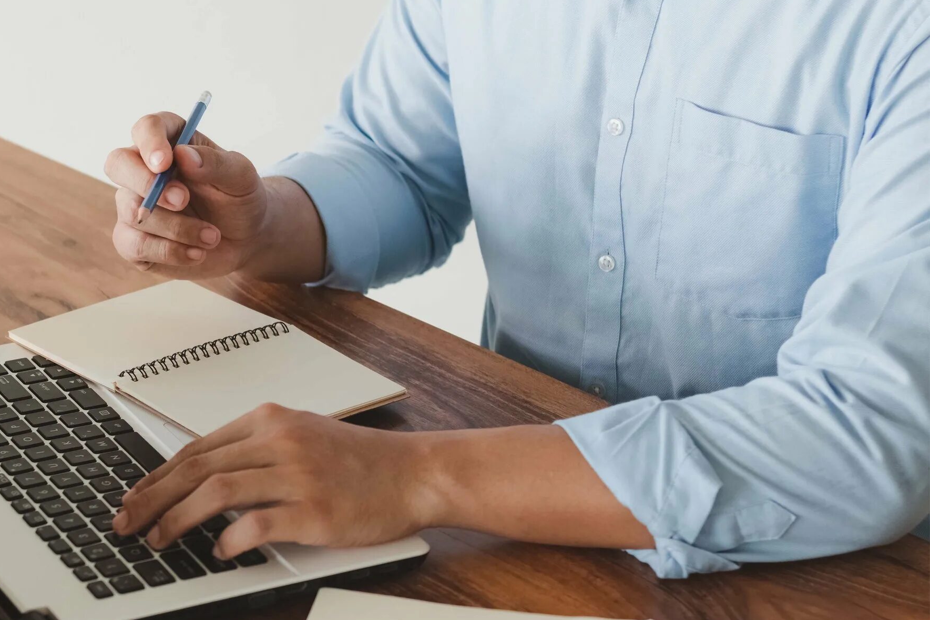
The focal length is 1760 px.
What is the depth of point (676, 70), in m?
1.167
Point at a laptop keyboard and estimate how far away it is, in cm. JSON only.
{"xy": [64, 469], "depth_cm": 97.7}
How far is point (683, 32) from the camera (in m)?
1.160
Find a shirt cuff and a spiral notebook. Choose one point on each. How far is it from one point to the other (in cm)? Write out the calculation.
Shirt cuff: pixel (653, 479), depth ≈ 95.0 cm
Spiral notebook: pixel (202, 356), depth ≈ 109.7 cm
Gap across the image ≈ 25.8 cm
Depth gap = 109.7 - 95.0 = 14.7 cm
Total distance = sqrt(gap across the image^2 + depth gap^2) = sqrt(25.8^2 + 14.7^2) = 29.7 cm
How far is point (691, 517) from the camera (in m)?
0.934
